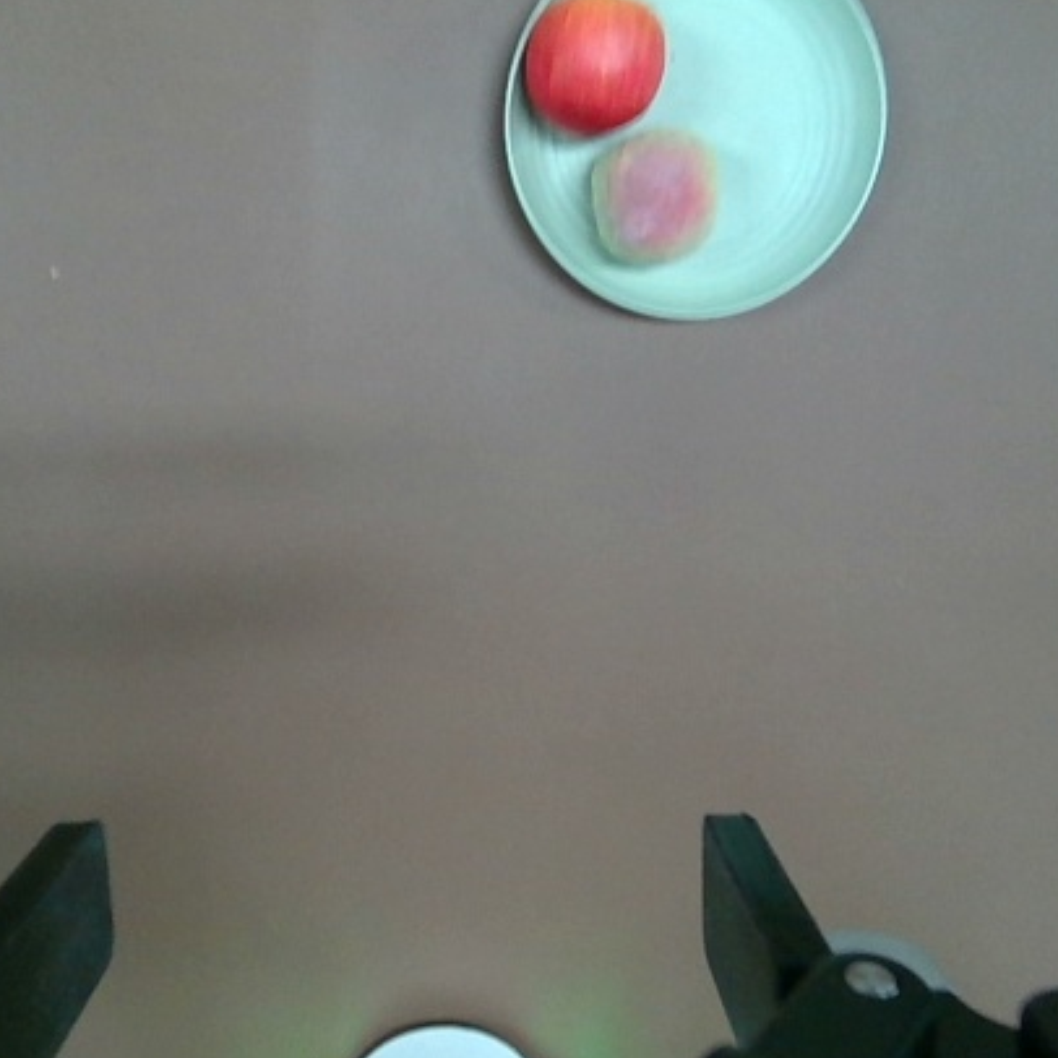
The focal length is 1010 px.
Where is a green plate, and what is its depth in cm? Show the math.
Position in the image: (775, 61)
Opposite edges: (506, 114), (884, 114)
Apparent size = 884 − 506 = 378 px
Physical size ≈ 22.7 cm
Distance from the camera = focal length × physical size ÷ apparent size = 1010 × 22.7 ÷ 378 = 60.7 cm
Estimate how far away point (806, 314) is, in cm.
63.5
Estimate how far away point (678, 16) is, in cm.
59.3
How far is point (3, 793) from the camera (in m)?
0.662
